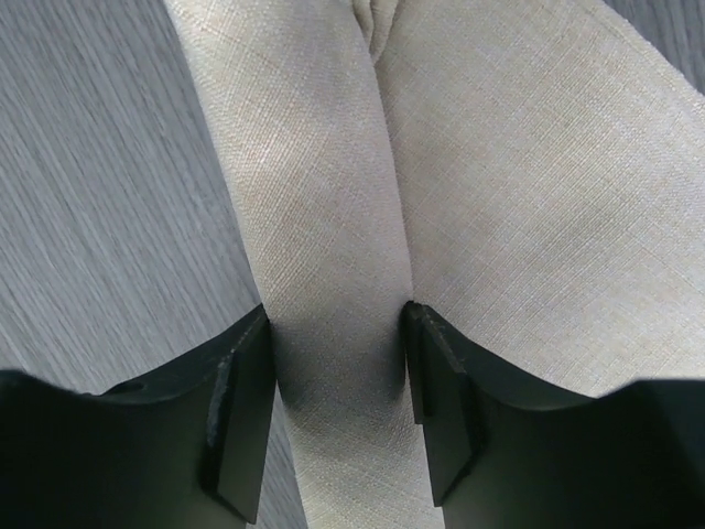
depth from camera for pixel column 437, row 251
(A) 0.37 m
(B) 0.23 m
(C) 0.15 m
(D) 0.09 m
C

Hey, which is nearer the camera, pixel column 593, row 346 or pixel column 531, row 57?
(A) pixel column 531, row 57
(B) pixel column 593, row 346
A

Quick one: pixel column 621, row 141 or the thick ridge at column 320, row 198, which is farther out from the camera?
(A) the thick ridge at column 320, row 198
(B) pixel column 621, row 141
B

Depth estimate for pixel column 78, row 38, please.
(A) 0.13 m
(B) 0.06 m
A

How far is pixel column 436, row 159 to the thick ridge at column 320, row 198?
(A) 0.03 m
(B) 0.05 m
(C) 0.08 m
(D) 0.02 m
B

